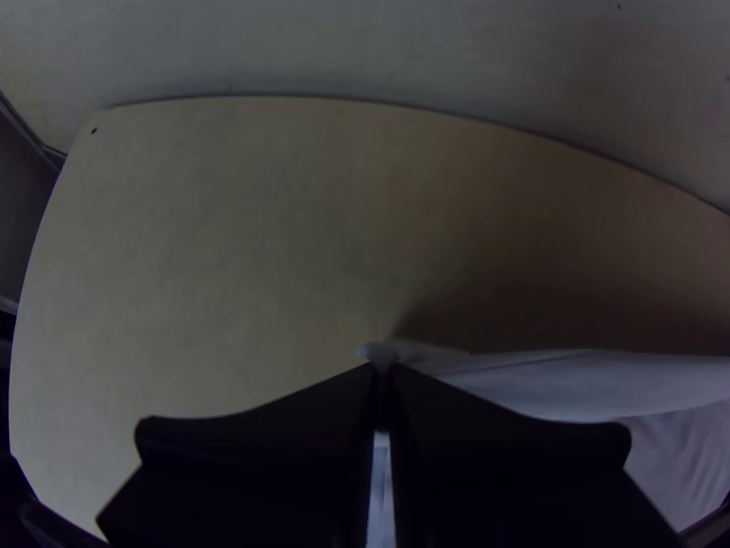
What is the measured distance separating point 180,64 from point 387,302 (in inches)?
10.45

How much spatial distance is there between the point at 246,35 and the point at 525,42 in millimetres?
210

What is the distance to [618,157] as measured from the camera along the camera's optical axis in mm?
279

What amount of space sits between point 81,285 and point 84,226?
4.9 cm

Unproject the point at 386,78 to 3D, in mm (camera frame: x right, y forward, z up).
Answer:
(16, 253, 159)

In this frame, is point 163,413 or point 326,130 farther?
point 326,130

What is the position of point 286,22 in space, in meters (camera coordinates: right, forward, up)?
(-0.060, 0.205, 0.184)

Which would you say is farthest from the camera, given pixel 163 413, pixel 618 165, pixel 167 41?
pixel 618 165

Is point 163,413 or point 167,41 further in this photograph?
point 167,41

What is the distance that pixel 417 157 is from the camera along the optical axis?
24.3 cm

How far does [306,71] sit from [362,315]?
0.655ft

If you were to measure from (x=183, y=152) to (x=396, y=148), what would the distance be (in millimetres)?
163

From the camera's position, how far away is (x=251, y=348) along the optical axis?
0.637ft

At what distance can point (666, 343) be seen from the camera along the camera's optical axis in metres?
0.217

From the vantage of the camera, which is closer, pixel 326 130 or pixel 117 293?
pixel 117 293

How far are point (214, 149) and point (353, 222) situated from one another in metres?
0.122

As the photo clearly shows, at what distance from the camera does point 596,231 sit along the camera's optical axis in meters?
0.240

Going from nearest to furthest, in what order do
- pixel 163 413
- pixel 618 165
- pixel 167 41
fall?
pixel 163 413
pixel 167 41
pixel 618 165

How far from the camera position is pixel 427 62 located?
0.764 feet

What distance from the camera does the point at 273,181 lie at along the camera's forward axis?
0.228 metres

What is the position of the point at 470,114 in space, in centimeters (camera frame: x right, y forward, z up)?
(9.2, 27.7, 14.2)

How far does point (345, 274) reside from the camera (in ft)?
0.695

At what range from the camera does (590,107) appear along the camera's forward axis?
23.5 centimetres
